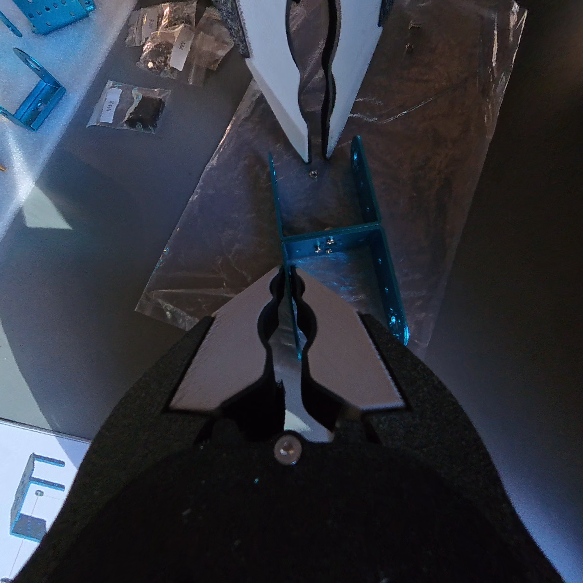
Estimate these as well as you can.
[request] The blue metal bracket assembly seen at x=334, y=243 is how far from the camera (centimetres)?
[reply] 14.2cm.
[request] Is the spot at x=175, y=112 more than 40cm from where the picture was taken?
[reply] no
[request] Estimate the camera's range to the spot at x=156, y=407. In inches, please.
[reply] About 2.5in from the camera.
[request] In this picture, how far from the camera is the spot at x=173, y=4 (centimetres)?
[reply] Its depth is about 20.8cm.
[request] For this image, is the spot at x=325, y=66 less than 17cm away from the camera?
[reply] yes
